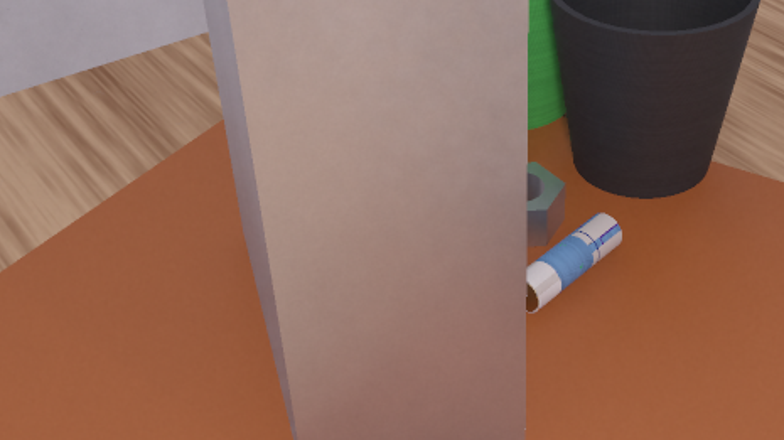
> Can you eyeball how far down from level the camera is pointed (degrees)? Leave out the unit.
36
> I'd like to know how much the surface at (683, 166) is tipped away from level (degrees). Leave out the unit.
81
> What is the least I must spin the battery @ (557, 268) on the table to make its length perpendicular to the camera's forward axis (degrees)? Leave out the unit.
47
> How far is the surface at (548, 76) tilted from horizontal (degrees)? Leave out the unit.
88
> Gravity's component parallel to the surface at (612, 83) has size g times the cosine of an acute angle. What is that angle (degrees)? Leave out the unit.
9
